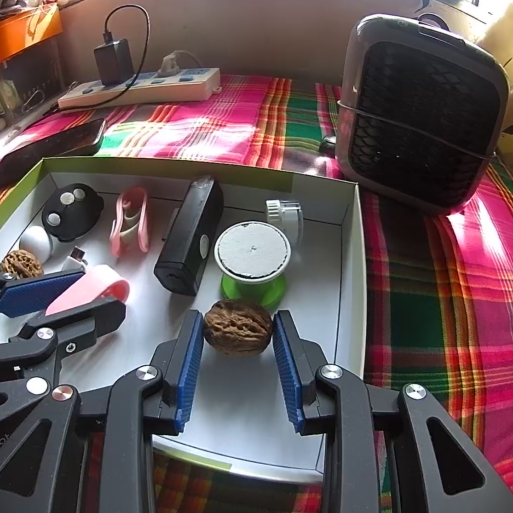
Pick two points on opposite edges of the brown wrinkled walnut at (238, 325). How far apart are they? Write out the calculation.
Real size ≈ 2.4 cm
Edge pixels: (238, 300), (238, 356)
Size in pixels = 356 - 300 = 56 px
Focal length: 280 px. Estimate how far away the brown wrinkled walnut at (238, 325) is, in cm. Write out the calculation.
Depth = focal length * real size / size in pixels = 280 * 2.4 / 56 = 12.0 cm
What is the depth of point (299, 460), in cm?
9.2
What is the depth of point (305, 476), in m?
0.066
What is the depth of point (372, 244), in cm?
16.7
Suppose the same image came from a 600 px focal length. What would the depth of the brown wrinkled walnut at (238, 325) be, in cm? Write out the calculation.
Depth = focal length * real size / size in pixels = 600 * 2.4 / 56 = 25.7 cm
